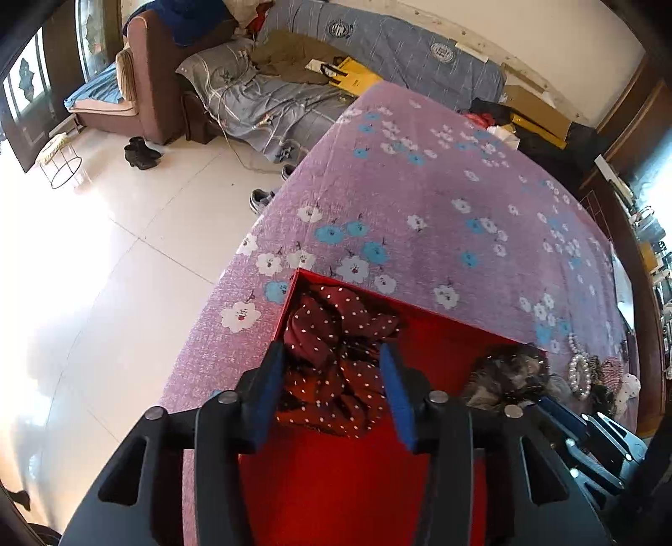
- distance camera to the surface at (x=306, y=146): 40.4 inches
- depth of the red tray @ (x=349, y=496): 4.9 inches
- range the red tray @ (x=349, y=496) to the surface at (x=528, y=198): 19.0 inches
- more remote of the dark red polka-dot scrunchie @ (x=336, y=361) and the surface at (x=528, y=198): The surface at (x=528, y=198)
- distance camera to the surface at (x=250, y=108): 36.1 inches
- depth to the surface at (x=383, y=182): 10.0 inches
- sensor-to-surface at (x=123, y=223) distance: 37.8 inches
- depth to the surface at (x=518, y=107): 29.0 inches
